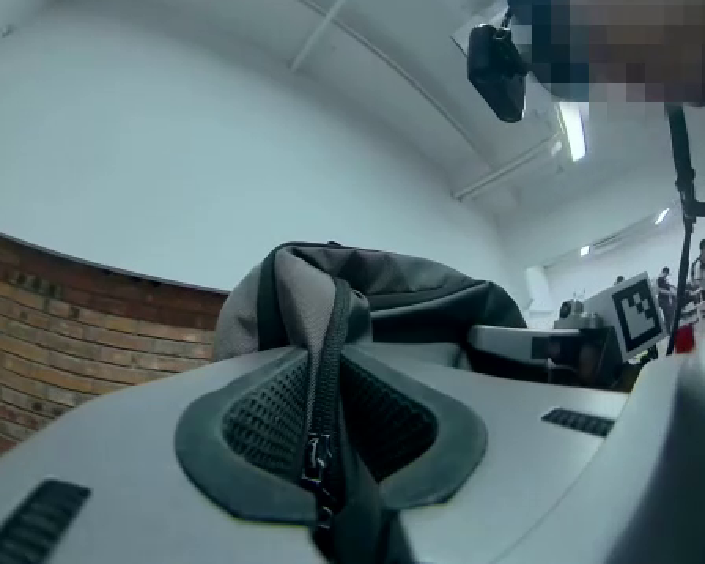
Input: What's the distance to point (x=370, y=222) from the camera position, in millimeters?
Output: Roughly 1384 mm.
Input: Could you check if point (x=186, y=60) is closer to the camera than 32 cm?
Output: No.
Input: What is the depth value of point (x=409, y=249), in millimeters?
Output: Roughly 1625 mm.
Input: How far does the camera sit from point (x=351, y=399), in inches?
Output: Roughly 4.2 in.
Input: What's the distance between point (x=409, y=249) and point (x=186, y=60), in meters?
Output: Roughly 1.765 m.
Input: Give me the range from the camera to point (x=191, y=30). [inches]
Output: Roughly 26.6 in.
